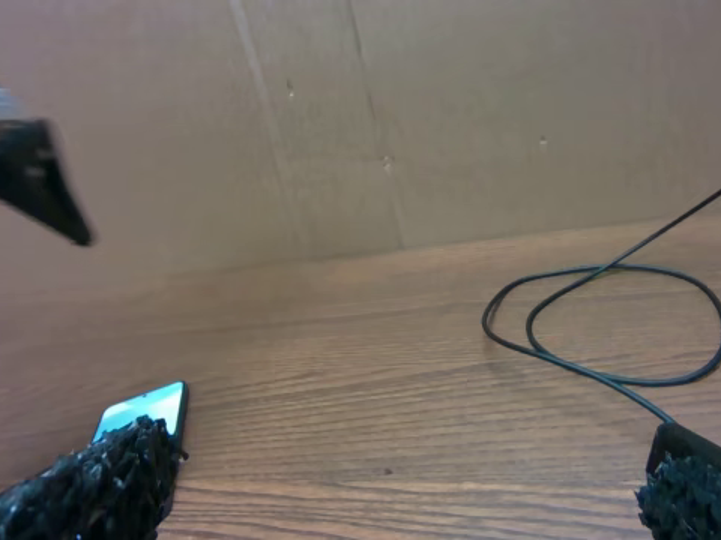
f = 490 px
The gap between the jaw tips and the phone is about 41.4 cm.
